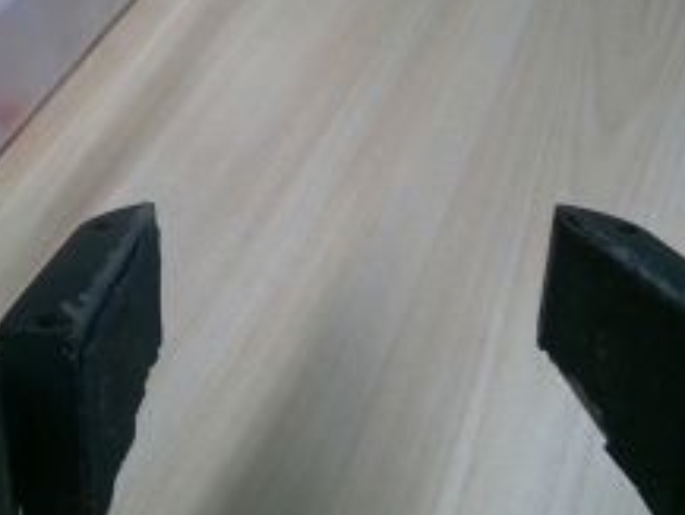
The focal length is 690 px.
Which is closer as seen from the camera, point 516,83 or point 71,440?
point 71,440

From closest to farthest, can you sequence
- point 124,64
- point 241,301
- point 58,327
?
point 58,327
point 241,301
point 124,64

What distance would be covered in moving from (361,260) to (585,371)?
91mm

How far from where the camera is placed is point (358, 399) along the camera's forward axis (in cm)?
16.2

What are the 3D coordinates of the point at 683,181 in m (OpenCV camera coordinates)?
(0.102, -0.023, 0.213)

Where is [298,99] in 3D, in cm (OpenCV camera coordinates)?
(-1.3, -4.7, 20.2)

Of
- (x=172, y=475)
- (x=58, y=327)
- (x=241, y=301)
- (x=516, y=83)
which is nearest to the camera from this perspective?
(x=58, y=327)

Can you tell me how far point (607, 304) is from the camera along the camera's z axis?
0.287 feet

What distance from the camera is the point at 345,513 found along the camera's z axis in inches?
5.88

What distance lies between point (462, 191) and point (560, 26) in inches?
3.37

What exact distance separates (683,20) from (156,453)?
9.18 inches

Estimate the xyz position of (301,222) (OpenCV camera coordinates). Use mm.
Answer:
(-11, -9, 181)

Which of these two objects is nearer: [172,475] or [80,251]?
[80,251]

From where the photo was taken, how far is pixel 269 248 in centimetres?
17.6

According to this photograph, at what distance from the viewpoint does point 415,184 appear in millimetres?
194

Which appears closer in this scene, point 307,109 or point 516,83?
point 307,109

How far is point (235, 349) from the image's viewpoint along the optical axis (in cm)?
16.2

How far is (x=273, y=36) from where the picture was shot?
0.213 m

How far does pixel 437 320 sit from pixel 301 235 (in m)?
0.041

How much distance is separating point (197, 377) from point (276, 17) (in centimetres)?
12.2

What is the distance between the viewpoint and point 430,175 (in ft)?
0.646

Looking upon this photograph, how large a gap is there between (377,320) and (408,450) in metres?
0.032

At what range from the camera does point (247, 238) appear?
0.579 feet
